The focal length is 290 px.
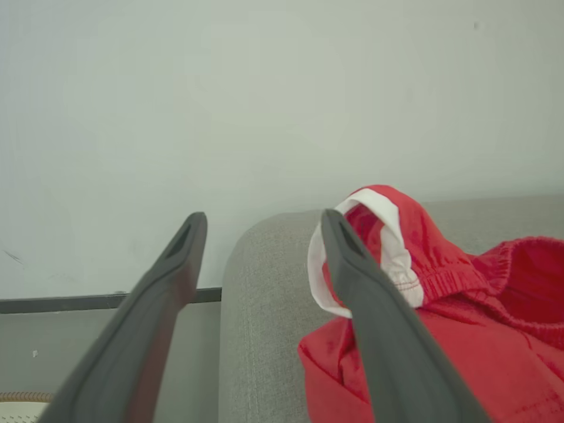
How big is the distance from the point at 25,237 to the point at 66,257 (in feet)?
0.274

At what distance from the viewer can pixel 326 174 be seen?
0.526 m

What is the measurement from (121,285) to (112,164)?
0.303 metres

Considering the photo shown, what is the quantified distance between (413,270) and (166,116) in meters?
0.401

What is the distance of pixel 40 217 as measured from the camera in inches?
19.33

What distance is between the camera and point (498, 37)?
16.97 inches

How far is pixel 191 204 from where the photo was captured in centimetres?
52.2

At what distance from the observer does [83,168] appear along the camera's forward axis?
451 millimetres

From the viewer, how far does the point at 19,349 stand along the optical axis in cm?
54.6

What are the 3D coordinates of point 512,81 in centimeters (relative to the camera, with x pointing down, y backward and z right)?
(-20.0, -47.4, 35.3)

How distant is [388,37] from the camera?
41.0 centimetres

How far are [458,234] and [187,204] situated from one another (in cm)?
41.2

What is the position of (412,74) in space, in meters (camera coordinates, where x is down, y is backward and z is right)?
(-0.201, -0.444, 0.189)

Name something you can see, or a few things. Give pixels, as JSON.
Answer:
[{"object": "clothing", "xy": [507, 328]}]

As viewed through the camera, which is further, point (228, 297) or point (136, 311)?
point (228, 297)

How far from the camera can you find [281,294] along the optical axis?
0.294 m

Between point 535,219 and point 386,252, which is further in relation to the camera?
point 535,219
